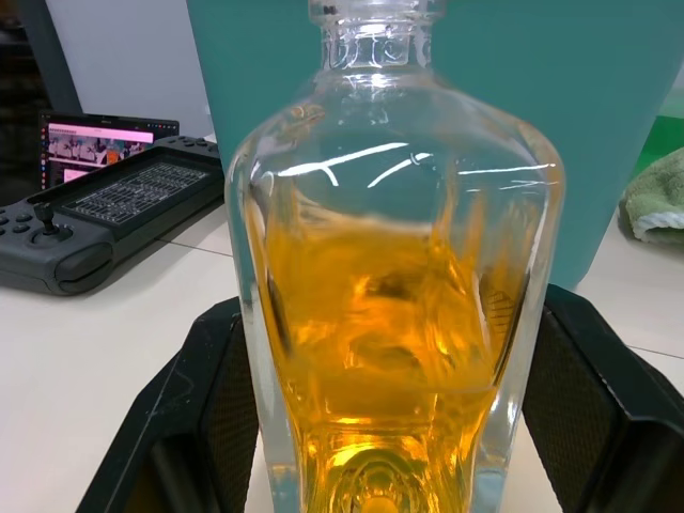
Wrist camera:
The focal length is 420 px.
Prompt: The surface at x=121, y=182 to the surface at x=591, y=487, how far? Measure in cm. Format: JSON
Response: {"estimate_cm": 35.1}

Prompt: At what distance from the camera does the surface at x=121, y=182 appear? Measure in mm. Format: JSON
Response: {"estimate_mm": 328}

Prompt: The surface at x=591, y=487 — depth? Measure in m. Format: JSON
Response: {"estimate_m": 0.061}

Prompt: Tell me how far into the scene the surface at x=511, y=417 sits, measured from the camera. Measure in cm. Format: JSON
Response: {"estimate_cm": 7.7}

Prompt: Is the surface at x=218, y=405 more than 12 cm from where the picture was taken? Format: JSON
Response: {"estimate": false}

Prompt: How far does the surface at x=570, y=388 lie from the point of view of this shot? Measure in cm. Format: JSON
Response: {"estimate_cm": 6.6}

